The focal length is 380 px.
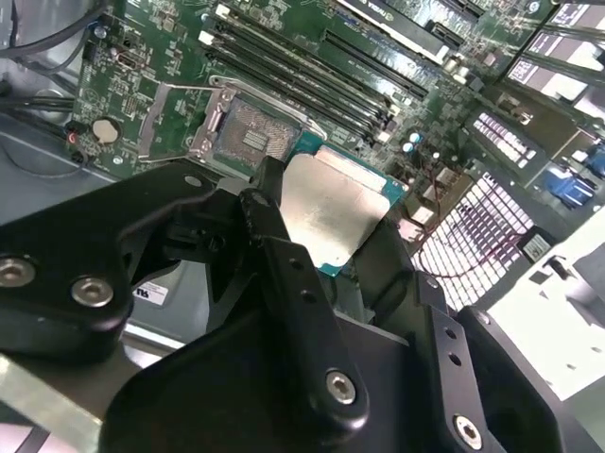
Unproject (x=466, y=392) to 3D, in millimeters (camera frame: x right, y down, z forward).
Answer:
(34, 34, 76)

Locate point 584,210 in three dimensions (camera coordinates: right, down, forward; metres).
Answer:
(0.140, -0.007, 0.182)

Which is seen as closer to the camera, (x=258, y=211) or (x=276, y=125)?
(x=258, y=211)

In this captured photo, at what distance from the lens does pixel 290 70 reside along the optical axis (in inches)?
11.12

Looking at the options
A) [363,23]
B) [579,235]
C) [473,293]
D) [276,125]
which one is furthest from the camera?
[276,125]

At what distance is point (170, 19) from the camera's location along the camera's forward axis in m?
0.266

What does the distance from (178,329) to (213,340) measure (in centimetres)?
19.1

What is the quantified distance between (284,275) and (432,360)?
0.037 metres

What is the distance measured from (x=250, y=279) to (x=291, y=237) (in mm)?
61

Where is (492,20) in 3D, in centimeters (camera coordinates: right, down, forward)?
(13.6, -14.6, 26.3)

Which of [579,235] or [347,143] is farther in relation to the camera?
[347,143]

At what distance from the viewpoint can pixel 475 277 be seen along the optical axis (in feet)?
0.801

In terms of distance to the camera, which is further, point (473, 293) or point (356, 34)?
point (356, 34)

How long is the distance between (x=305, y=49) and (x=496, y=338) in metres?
0.241

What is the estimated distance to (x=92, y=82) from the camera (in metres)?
0.292

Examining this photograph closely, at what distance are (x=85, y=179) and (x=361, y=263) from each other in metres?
0.271

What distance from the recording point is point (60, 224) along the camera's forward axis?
0.227 feet

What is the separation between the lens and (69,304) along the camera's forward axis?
0.056 m

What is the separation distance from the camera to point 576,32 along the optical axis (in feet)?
0.849

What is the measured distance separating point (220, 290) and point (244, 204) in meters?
0.025

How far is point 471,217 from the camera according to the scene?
277 mm

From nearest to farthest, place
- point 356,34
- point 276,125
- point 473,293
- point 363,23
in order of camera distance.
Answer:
point 363,23
point 473,293
point 356,34
point 276,125

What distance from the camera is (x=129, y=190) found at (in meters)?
0.088
